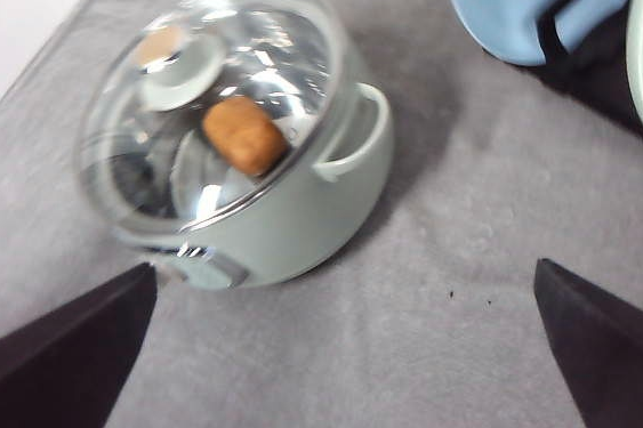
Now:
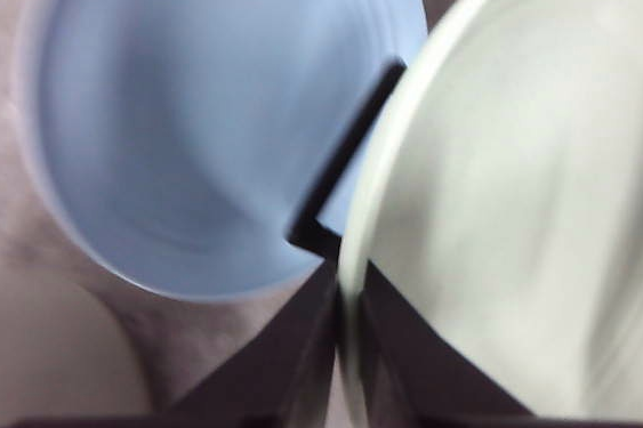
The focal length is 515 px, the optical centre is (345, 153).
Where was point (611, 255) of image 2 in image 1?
out of view
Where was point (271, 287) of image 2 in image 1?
[506, 57]
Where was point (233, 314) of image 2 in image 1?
[452, 98]
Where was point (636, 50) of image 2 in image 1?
out of view
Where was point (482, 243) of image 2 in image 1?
out of view
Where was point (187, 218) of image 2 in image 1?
out of view
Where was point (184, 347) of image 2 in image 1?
[410, 114]
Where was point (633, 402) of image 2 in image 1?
out of view
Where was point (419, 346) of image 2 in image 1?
on the gripper
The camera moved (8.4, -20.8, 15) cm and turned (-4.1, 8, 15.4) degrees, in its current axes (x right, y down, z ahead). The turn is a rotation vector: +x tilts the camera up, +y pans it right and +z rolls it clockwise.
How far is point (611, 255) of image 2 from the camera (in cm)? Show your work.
Match in image 1: out of view, so can't triangulate
Depth by eye ≈ 18.5 cm
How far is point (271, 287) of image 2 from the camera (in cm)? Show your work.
Match in image 1: (506, 57)
Lens distortion: small
Without the rotation = (506, 57) rotated by (4.1, -8, -15.4) degrees = (398, -8)
Shift in y = -8 - 287 = -295 px
Pixels from centre = -8 - 153 = -161 px
Depth = (focal length * move down - pixels from centre * move ahead) / shift = (515 * (-20.8) - (-161) * 15) / (-295) = (-10712 - (-2415)) / (-295) = -8297 / (-295) = 28.1 cm
